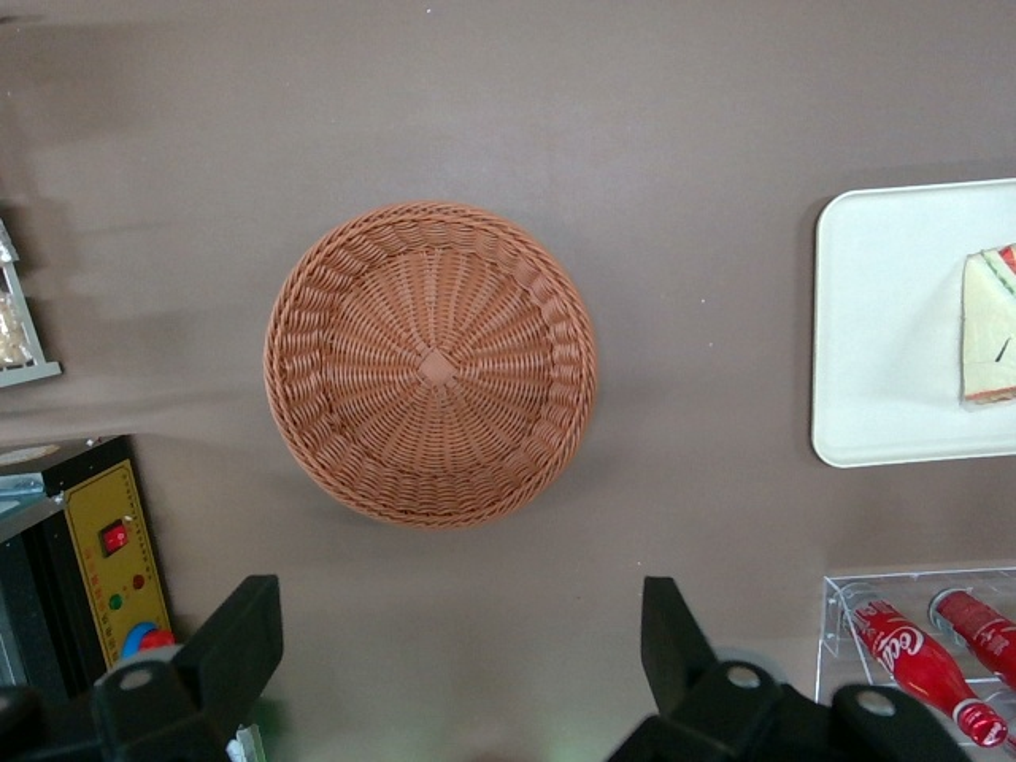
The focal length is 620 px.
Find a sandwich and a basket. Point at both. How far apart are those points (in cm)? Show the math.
Sandwich: pixel (988, 324), depth ≈ 58.2 cm
Basket: pixel (432, 362), depth ≈ 58.8 cm
Offset in the image plane ≈ 53.0 cm
Depth offset = 58.8 - 58.2 = 0.6 cm
Total distance = √(offset in the image plane² + depth offset²) = √(53.0² + 0.6²) = 53.0 cm
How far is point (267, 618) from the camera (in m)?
0.14
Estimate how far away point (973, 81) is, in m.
0.55
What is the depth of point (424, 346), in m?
0.58
